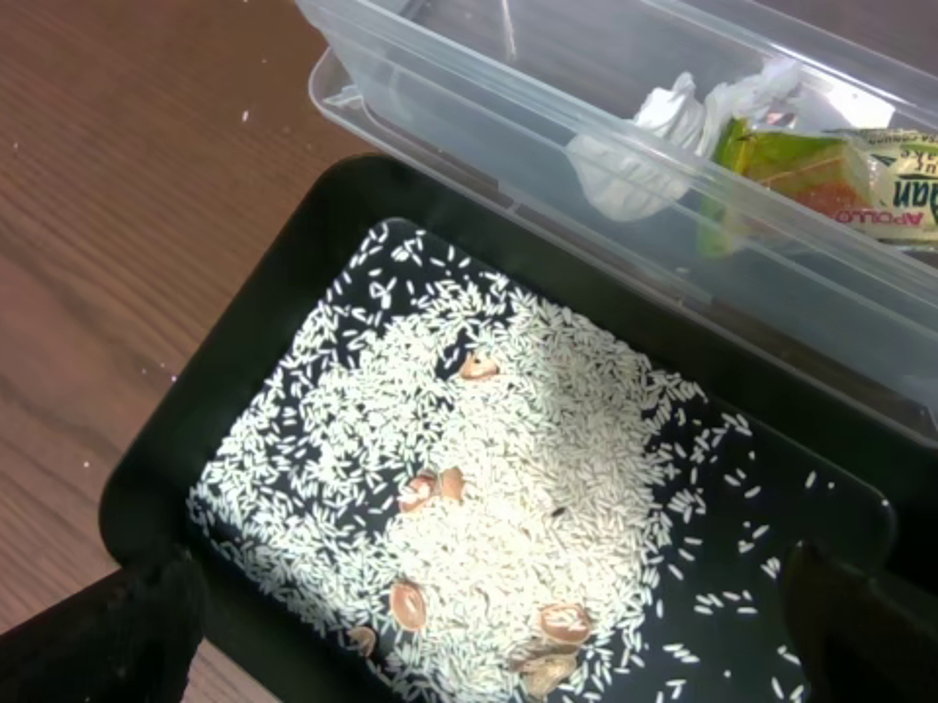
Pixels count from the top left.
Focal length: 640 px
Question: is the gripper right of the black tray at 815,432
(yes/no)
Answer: no

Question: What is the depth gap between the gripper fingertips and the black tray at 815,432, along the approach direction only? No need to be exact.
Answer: around 5 inches

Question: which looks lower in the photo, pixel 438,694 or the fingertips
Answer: pixel 438,694

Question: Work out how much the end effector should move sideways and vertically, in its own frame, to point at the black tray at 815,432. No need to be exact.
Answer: 5 inches right, 2 inches down

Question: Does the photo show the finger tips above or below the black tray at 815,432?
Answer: below

